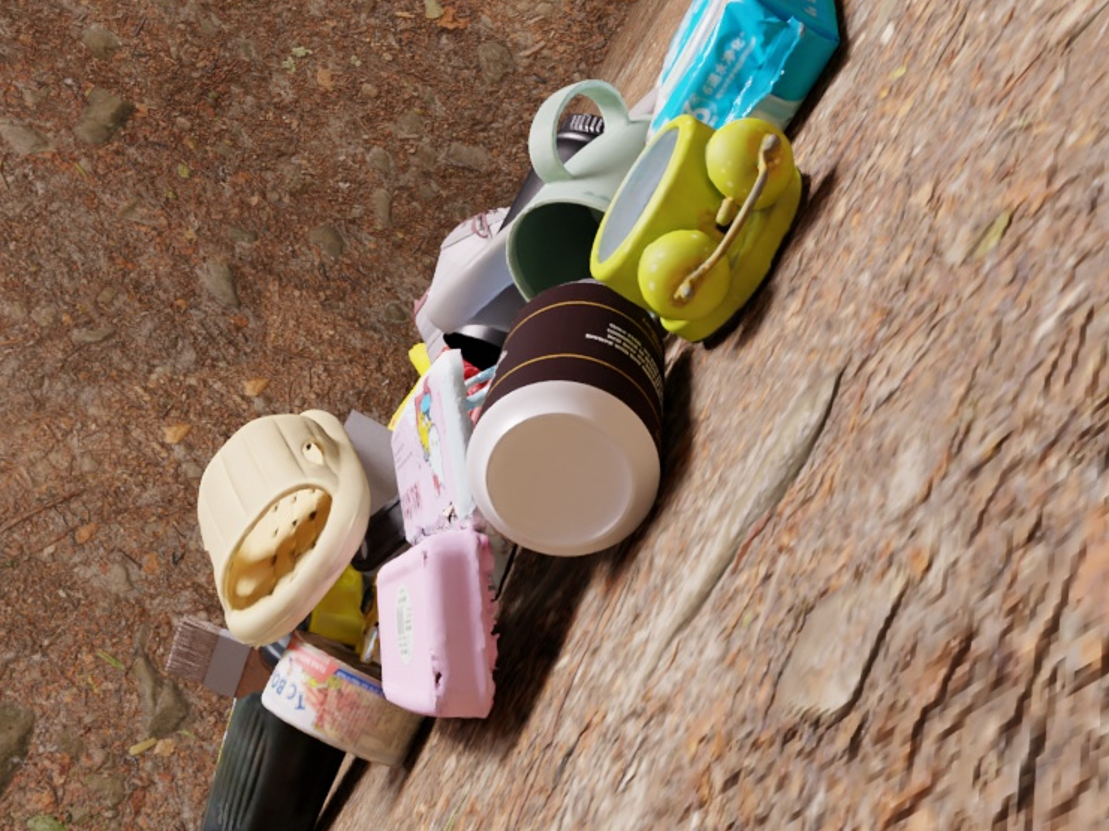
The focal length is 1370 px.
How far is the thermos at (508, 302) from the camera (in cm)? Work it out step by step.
Edge pixels: (596, 110), (467, 359)
Real span across the line of sight ≈ 19.1 cm
Span in the image = √((596 − 467)² + (359 − 110)²) = 280 px
Depth = focal length × real span ÷ span in the image = 1370 × 19.1 ÷ 280 = 93.5 cm
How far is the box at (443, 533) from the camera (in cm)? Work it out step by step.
Edge pixels: (443, 353), (452, 719)
Real span across the line of sight ≈ 16.7 cm
Span in the image = √((452 − 443)² + (719 − 353)²) = 366 px
Depth = focal length × real span ÷ span in the image = 1370 × 16.7 ÷ 366 = 62.5 cm
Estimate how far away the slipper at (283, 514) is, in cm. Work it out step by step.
Edge pixels: (274, 414), (274, 640)
Real span across the line of sight ≈ 13.6 cm
Span in the image = 640 − 414 = 226 px
Depth = focal length × real span ÷ span in the image = 1370 × 13.6 ÷ 226 = 82.4 cm
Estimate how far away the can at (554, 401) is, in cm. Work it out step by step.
Edge pixels: (566, 282), (565, 556)
Real span across the line of sight ≈ 11.0 cm
Span in the image = √((566 − 565)² + (556 − 282)²) = 274 px
Depth = focal length × real span ÷ span in the image = 1370 × 11.0 ÷ 274 = 55.0 cm
